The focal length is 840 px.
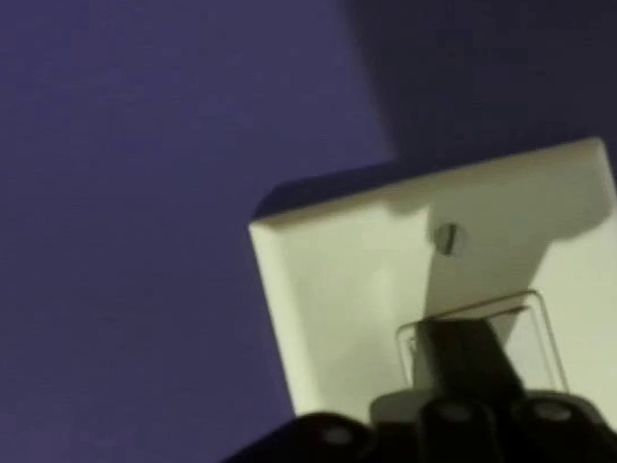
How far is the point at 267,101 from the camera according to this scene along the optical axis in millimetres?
183

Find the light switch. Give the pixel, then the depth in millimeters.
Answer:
(349, 312), 180 millimeters

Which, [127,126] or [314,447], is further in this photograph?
[127,126]

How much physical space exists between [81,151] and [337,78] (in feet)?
0.19

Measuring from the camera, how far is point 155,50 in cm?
18.1

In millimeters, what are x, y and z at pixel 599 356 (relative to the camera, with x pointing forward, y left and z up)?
(184, -64, -27)

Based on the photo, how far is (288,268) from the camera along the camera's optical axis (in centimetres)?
17.9

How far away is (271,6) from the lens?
185 millimetres

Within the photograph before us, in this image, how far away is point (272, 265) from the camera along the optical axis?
0.18m

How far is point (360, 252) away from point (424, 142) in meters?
0.03

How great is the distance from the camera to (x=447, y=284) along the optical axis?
0.18 meters

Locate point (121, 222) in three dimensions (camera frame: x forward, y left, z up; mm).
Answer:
(178, 40, 2)

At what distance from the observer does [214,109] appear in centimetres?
18.2

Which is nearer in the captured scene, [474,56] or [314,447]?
[314,447]

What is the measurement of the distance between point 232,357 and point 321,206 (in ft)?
0.12

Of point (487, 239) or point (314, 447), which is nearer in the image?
point (314, 447)

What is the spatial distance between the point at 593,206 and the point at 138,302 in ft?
0.33

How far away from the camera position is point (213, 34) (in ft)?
0.60
